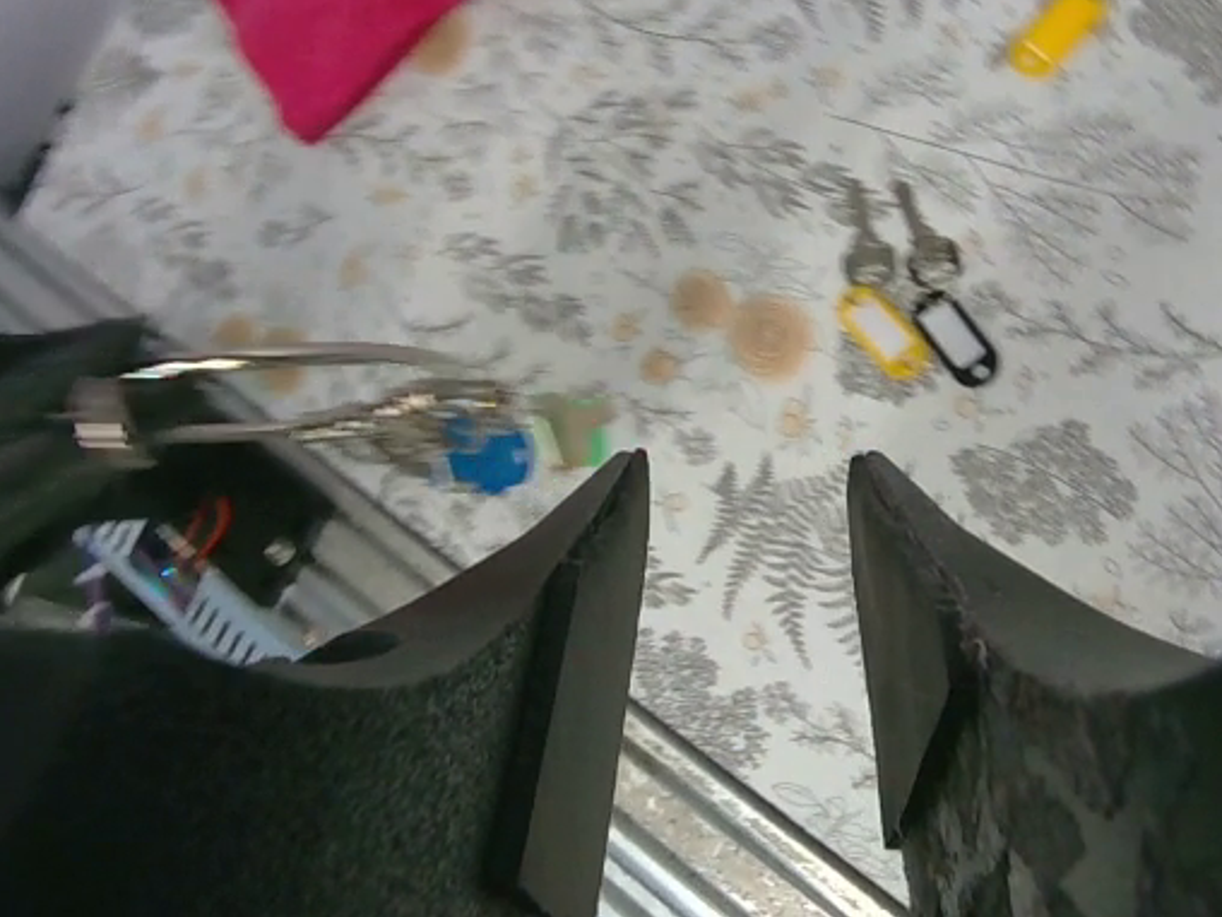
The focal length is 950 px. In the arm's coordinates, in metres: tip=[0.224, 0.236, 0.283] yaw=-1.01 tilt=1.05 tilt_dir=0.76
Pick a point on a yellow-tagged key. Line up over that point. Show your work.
Yellow-tagged key: at (881, 330)
Where the gripper would land: (963, 480)
Offset right in the picture ≈ -0.034 m
Offset up in the picture ≈ 0.066 m
Picture right, in the arm's axes = (cos(yaw), sin(yaw)) = (cos(-1.01), sin(-1.01)) = (0.532, -0.847)
Picture up, in the arm's axes = (-sin(yaw), cos(yaw)) = (0.847, 0.532)
Move = offset right × picture right + offset up × picture up = -0.034 × (0.532, -0.847) + 0.066 × (0.847, 0.532) = (0.038, 0.064) m
Target = tip + move = (0.224, 0.236) + (0.038, 0.064) = (0.262, 0.300) m
Length of the move = √(0.038² + 0.064²) = 0.074 m
Lined up before moving (within 0.02 m)? 0.074 ≥ 0.02, so no
